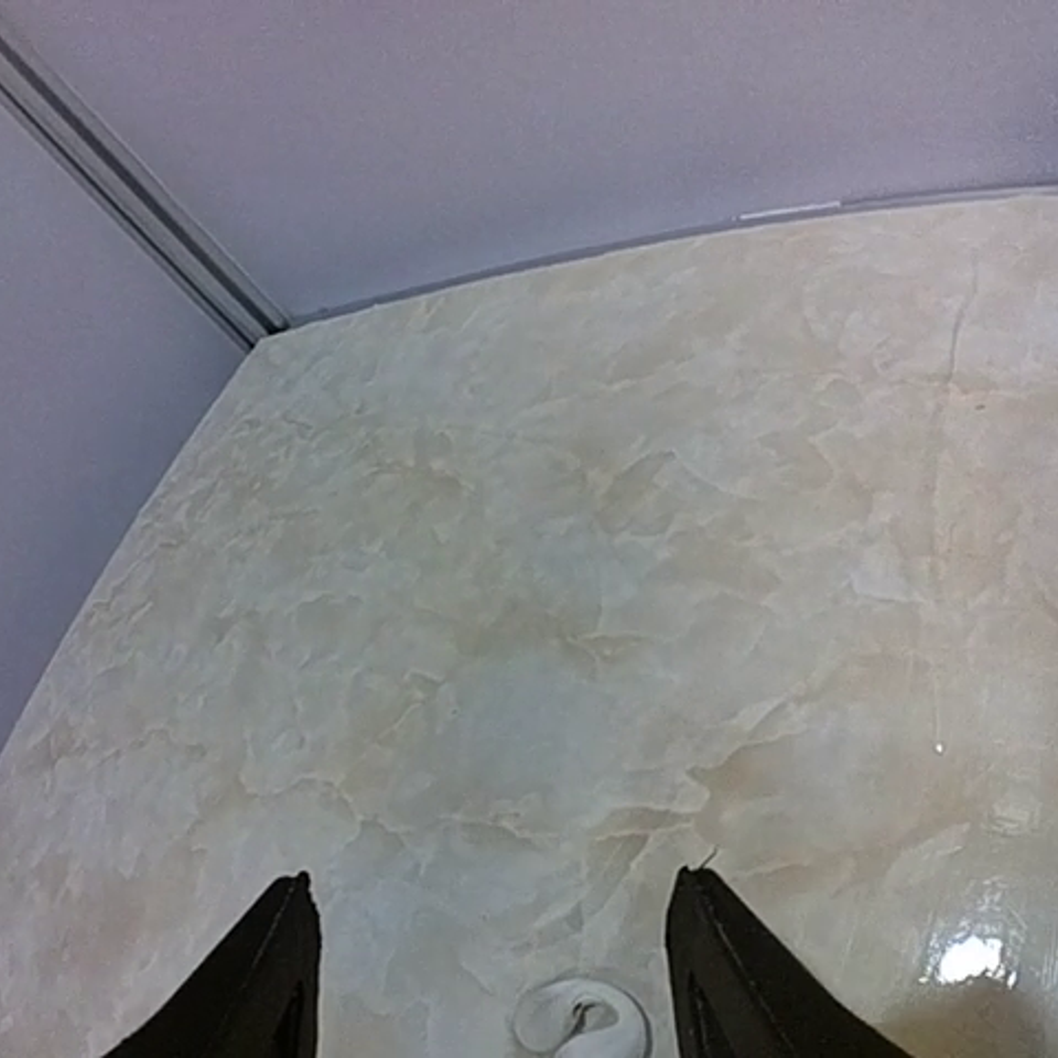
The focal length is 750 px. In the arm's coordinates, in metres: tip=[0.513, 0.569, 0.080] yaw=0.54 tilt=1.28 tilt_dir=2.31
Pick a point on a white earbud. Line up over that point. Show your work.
White earbud: pixel (580, 1019)
Where the gripper would land: (667, 969)
Error right in the picture ≈ -0.020 m
Error up in the picture ≈ -0.008 m
Picture right, in the arm's axes = (cos(yaw), sin(yaw)) = (cos(0.54), sin(0.54)) = (0.858, 0.514)
Picture up, in the arm's axes = (-sin(yaw), cos(yaw)) = (-0.514, 0.858)
Move = error right × picture right + error up × picture up = -0.020 × (0.858, 0.514) + (-0.008) × (-0.514, 0.858) = (-0.013, -0.017) m
Goal = tip + move = (0.513, 0.569) + (-0.013, -0.017) = (0.500, 0.552) m
Length of the move = √((-0.013)² + (-0.017)²) = 0.021 m
Already lined up (within 0.02 m)? 0.021 ≥ 0.02, so no
